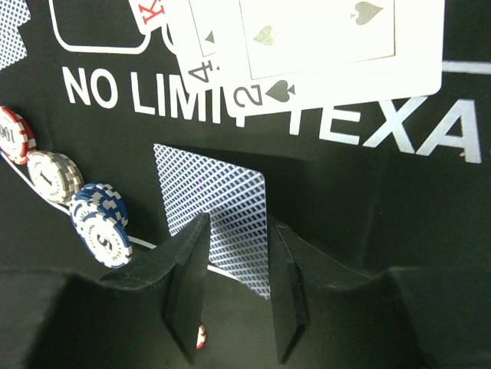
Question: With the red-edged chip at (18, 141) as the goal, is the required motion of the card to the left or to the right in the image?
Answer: left

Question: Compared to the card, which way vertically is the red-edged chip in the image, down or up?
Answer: down

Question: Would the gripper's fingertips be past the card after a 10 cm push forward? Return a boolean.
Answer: true

